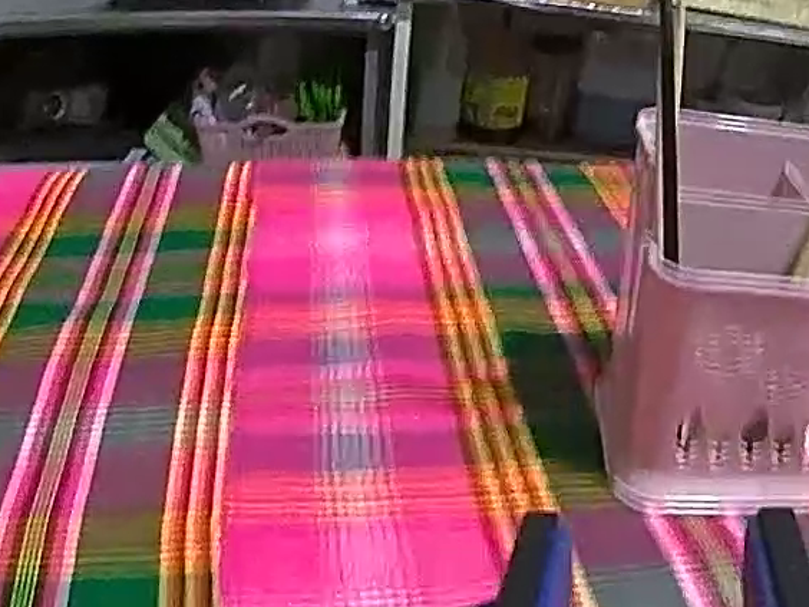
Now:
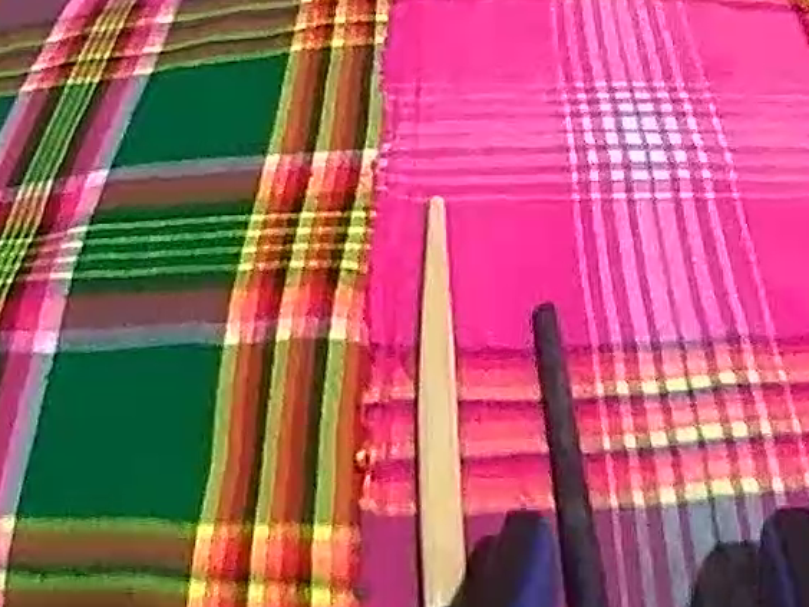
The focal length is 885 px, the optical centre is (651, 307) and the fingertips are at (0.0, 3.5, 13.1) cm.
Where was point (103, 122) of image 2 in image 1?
out of view
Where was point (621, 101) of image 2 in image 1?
[363, 604]
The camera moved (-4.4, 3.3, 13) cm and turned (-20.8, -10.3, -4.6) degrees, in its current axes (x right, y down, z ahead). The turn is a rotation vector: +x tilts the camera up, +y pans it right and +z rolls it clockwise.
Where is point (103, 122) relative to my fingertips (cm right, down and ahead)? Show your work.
Match in image 1: out of view, so can't triangulate
Estimated depth ≈ 17.3 cm
Right of the camera ≈ -12.7 cm
Down from the camera ≈ -4.3 cm
From the fingertips = (right, down, depth) − fingertips = (-12.7, -4.3, 17.3) − (0.0, 3.5, 13.1) = (-12.7, -7.8, 4.2) cm
Would the fingertips close on that exact spot? no
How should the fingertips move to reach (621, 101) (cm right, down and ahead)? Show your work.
Match in image 1: (363, 604)
Lens distortion: too large to triangulate
Estimated depth ≈ 19.1 cm
Right of the camera = (x − centre x) × depth / focal length = (621 − 651) × 19.1 / 885 = -0.6 cm
Down from the camera = (y − centre y) × depth / focal length = (101 − 307) × 19.1 / 885 = -4.4 cm
From the fingertips = (right, down, depth) − fingertips = (-0.6, -4.4, 19.1) − (0.0, 3.5, 13.1) = (-0.6, -7.9, 6.0) cm
Would the fingertips close on that exact spot? no
